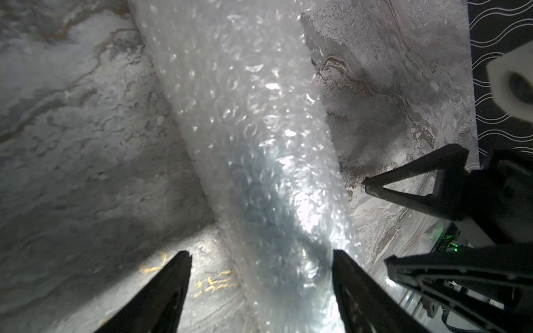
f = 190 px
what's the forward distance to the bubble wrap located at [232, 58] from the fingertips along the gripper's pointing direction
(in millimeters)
28 millimeters
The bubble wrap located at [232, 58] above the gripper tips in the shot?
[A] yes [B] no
A
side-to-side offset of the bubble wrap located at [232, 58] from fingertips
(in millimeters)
Left 14 millimeters
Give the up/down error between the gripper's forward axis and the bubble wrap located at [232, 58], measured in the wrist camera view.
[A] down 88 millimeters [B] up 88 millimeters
B
